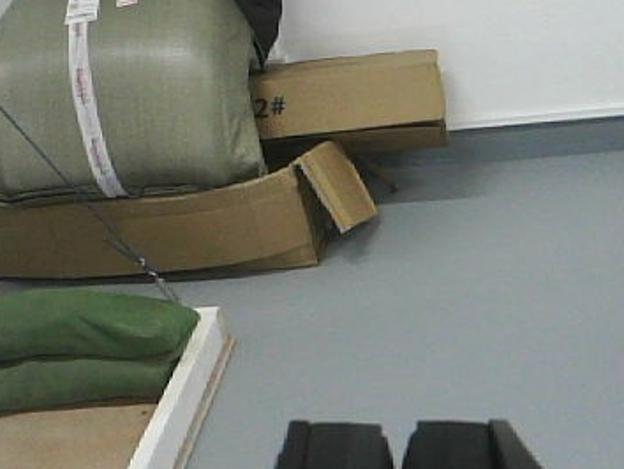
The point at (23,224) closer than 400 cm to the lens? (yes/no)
yes

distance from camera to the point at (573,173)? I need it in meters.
2.322 m, roughly.

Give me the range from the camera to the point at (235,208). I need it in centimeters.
Its depth is about 199.0 cm.

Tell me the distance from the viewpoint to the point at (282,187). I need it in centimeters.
It's 198.6 cm away.

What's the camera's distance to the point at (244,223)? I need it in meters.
I'd estimate 2.009 m.

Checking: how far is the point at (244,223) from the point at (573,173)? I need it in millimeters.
That's roughly 926 mm.

